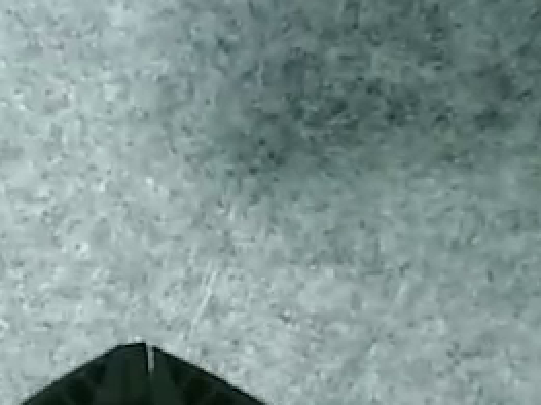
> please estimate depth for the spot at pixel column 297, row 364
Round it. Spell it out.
Seventeen centimetres
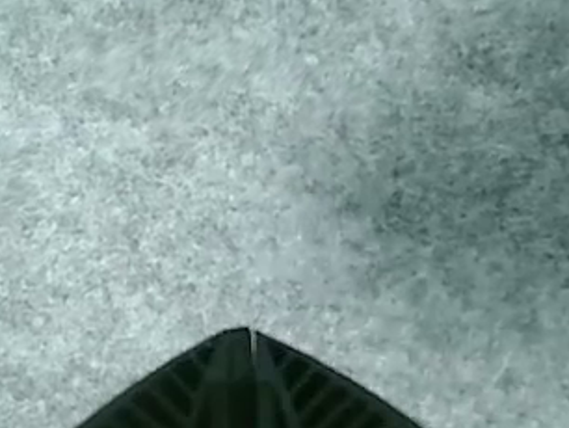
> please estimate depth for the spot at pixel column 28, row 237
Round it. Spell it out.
Sixteen centimetres
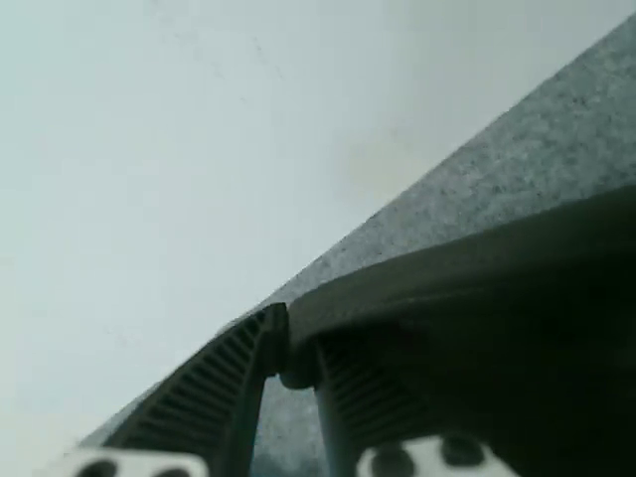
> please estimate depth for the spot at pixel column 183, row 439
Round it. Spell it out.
Eight centimetres
